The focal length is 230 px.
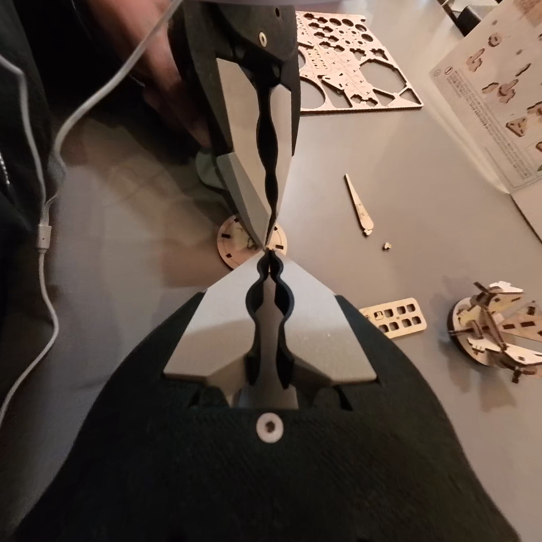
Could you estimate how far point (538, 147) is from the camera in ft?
0.752

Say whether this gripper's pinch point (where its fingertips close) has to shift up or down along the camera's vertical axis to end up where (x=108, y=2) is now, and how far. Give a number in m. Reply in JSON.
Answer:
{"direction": "up", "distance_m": 0.136}

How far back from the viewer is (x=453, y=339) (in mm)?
176

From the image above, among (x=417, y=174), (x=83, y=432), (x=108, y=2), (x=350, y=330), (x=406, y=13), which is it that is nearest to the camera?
(x=83, y=432)

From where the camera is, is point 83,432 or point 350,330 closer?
point 83,432

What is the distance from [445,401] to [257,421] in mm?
173

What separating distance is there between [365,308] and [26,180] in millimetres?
212

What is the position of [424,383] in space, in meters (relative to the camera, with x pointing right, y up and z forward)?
(0.043, -0.031, 0.063)

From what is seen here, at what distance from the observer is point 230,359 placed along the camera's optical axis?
0.068m

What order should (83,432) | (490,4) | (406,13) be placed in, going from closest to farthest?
(83,432), (406,13), (490,4)

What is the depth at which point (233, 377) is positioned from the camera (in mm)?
69

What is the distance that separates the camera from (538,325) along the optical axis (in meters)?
0.161

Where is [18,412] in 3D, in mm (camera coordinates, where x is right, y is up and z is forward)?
(-127, -71, 114)

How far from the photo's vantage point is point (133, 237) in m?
0.157

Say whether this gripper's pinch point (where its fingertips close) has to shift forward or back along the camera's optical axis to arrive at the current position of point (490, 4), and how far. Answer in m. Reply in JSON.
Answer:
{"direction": "forward", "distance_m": 0.298}

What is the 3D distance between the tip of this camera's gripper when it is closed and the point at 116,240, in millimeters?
105

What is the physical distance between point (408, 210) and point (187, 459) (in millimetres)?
244

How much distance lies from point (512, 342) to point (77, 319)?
1.031ft

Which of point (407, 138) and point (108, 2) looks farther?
point (407, 138)

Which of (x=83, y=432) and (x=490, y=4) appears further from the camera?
(x=490, y=4)

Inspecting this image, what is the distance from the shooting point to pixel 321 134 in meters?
0.231

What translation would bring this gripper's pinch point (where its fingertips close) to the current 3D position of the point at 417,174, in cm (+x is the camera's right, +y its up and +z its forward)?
(15.2, 8.6, 8.4)

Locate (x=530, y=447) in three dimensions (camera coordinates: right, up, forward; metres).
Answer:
(0.180, -0.122, 0.158)

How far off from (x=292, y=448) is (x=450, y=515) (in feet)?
0.092

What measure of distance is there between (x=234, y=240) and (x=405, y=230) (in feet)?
0.508

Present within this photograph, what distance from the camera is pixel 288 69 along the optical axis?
14.7 cm

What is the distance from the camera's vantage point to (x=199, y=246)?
16.4cm
